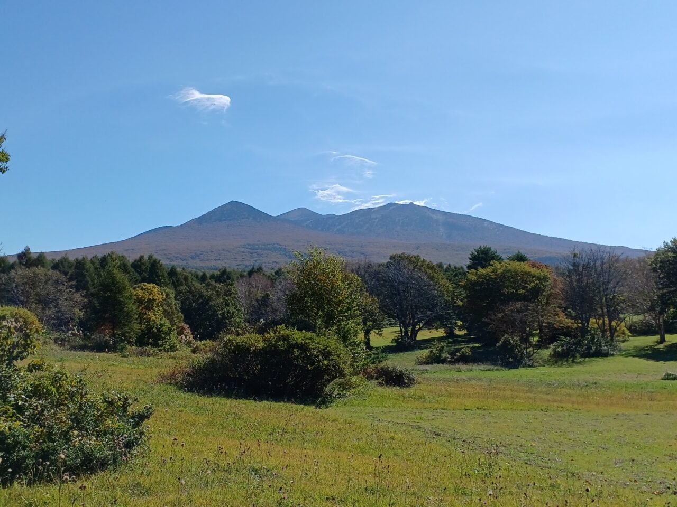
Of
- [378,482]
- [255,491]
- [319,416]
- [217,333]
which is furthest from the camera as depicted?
[217,333]

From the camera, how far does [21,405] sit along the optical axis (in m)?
6.91

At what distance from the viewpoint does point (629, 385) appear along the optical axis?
27016 millimetres

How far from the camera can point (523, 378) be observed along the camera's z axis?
30.8 meters

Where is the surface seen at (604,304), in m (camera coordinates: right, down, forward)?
(26.00, 4.99, 50.94)

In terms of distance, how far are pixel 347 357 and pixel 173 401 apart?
26.4ft

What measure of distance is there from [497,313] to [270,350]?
33.2m

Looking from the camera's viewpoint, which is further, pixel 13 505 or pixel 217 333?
pixel 217 333

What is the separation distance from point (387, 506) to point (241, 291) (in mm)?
70322

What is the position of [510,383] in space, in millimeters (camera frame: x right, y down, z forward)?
(9367, 7087, 28422)

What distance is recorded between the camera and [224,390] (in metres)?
19.2

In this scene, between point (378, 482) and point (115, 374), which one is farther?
point (115, 374)

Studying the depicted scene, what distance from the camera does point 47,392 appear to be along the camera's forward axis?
23.9 ft

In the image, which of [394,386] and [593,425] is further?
[394,386]

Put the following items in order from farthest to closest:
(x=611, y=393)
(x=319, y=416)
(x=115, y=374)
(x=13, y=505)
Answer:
1. (x=611, y=393)
2. (x=115, y=374)
3. (x=319, y=416)
4. (x=13, y=505)

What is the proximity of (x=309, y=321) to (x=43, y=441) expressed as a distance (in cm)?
2137

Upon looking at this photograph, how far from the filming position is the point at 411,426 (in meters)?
14.3

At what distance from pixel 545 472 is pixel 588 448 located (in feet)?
11.9

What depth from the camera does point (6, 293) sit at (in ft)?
187

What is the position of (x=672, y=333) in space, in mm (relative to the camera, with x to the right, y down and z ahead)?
(35435, 8501, 55250)

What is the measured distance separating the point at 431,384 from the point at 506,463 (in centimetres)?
1687

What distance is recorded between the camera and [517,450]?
463 inches

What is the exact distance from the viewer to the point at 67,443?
6758mm
